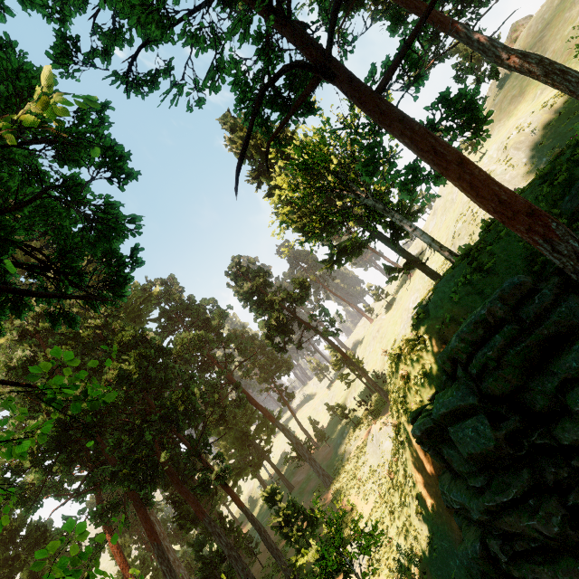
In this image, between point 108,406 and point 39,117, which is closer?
point 39,117

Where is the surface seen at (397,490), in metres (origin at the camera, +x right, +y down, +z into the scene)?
(5.93, 11.04, 15.88)

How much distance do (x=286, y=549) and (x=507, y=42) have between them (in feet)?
286

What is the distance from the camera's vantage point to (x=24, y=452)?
417 cm

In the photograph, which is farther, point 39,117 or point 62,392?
point 39,117

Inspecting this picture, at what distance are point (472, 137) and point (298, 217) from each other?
1763 centimetres

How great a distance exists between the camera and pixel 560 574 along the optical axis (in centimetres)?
627

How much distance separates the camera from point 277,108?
38.5 feet

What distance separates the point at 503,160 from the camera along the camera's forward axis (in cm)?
2933

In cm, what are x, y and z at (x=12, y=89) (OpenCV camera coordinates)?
(-842, -608, 879)

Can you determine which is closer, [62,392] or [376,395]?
[62,392]

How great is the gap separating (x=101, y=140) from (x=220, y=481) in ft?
74.5

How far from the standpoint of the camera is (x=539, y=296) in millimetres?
7223

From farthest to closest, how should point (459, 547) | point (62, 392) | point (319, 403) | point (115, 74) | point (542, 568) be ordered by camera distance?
point (319, 403), point (459, 547), point (115, 74), point (542, 568), point (62, 392)

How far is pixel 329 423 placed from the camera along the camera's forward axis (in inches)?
1996

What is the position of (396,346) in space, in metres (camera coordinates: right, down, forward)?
(5.09, 2.73, 13.76)

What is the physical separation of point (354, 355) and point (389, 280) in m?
14.9

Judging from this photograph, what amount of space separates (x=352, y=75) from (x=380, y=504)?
2312 cm

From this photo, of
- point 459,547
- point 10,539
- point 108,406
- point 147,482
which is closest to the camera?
point 459,547

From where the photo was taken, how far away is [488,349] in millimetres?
7555

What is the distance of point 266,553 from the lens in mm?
29375

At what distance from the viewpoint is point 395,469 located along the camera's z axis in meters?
16.2

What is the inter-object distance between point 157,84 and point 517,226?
437 inches
